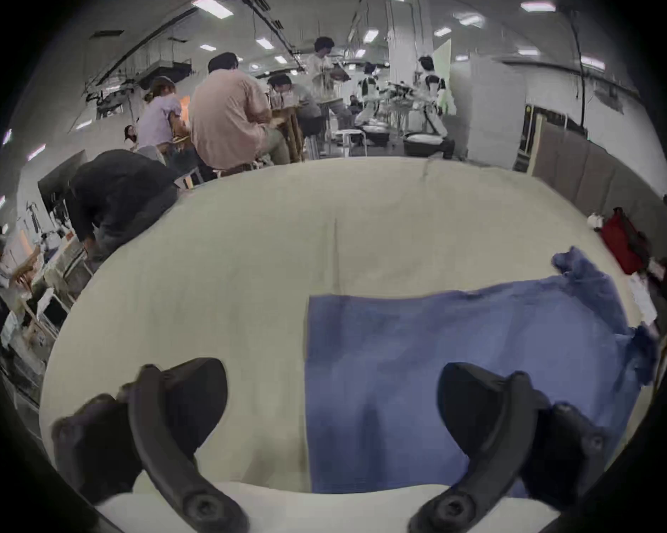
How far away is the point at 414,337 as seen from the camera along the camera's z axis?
17.9cm

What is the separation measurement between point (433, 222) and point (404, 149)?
2.780m

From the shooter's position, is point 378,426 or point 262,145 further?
point 262,145

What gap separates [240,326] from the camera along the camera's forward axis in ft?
0.679

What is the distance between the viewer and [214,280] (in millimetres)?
267

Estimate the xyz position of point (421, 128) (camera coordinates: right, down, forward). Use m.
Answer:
(1.368, -2.159, 2.474)

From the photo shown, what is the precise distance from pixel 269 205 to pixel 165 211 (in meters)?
0.515

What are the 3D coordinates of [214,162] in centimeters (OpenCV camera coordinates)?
(-70.1, -61.6, 95.7)

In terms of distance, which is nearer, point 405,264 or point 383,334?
point 383,334

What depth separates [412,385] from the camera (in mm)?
144

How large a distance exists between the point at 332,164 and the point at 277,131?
102.7 cm

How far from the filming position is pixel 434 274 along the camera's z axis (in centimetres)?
24.3

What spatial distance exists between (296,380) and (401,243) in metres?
0.234

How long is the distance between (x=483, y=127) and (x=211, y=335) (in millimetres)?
3479

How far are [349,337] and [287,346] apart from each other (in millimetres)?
62

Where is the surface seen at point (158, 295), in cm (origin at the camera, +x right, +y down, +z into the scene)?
(-29.5, 4.9, 25.4)

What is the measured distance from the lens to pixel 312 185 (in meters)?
0.501

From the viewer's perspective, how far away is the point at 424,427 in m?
0.112

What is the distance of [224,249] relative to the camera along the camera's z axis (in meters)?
0.325

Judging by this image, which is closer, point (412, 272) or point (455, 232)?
point (412, 272)

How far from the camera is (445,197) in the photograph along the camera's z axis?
415 mm

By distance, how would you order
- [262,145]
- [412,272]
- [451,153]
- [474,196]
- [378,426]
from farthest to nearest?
[451,153] > [262,145] > [474,196] > [412,272] > [378,426]

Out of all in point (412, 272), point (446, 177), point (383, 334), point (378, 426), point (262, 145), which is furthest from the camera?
point (262, 145)
